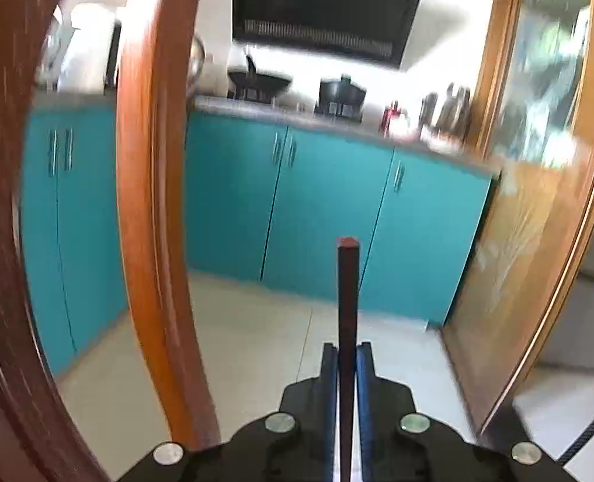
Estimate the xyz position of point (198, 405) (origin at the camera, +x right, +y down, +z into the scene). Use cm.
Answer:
(-8.1, 12.7, 25.4)

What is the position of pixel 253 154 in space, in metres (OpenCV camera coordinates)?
(-0.181, -0.350, 1.416)

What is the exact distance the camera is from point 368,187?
1.383 metres

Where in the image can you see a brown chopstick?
(345,308)

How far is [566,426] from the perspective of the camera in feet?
3.119

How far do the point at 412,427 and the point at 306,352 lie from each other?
4.108ft

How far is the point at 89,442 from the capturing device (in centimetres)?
71.0

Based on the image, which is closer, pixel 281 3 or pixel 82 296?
pixel 82 296

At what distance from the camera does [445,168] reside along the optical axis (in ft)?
4.275

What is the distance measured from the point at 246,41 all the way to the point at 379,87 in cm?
76.0

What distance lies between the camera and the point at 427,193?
4.427 feet

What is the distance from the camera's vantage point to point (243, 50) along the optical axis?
174.2cm

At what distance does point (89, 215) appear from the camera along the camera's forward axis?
3.021ft

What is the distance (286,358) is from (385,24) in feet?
5.079

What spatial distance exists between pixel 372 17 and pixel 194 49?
836mm

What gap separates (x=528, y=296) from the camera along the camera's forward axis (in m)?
0.877

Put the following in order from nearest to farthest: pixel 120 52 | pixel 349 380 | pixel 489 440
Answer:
pixel 349 380 → pixel 120 52 → pixel 489 440

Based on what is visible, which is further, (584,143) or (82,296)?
(82,296)
